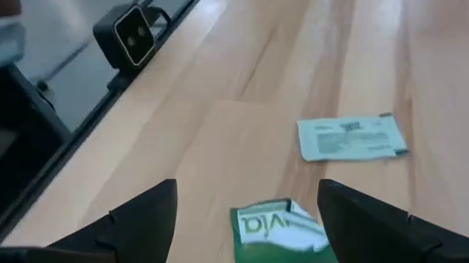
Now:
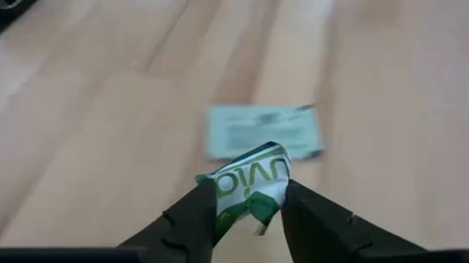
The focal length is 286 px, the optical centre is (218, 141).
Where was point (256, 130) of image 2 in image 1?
[343, 135]
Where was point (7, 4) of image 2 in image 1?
[135, 63]
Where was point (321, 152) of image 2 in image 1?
[407, 152]
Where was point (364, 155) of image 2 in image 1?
[454, 151]
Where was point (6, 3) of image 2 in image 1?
[134, 62]
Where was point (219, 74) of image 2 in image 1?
[302, 95]
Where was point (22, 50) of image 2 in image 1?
[147, 93]
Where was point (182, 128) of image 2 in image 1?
[277, 139]
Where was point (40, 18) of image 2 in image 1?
[157, 69]
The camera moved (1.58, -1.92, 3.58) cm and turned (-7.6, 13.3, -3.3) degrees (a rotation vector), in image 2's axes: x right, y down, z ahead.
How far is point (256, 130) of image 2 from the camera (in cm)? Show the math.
In image 1: (343, 135)
Lens distortion: small
Corrected for the turn = (343, 135) rotated by (7.6, -13.3, 3.3) degrees = (272, 103)
Disparity in y = 103 - 130 = -27 px
Pixels from centre = 103 - 141 = -38 px
Depth = (focal length * move down - pixels from centre * move ahead) / disparity = (286 * (-1.92) - (-38) * 3.58) / (-27) = (-549.12 - (-136.04)) / (-27) = -413.08 / (-27) = 15.3 cm
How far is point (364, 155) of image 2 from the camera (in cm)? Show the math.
In image 1: (454, 151)
Lens distortion: small
Corrected for the turn = (454, 151) rotated by (7.6, -13.3, 3.3) degrees = (359, 124)
Disparity in y = 124 - 155 = -31 px
Pixels from centre = 124 - 141 = -17 px
Depth = (focal length * move down - pixels from centre * move ahead) / disparity = (286 * (-1.92) - (-17) * 3.58) / (-31) = (-549.12 - (-60.86)) / (-31) = -488.26 / (-31) = 15.8 cm
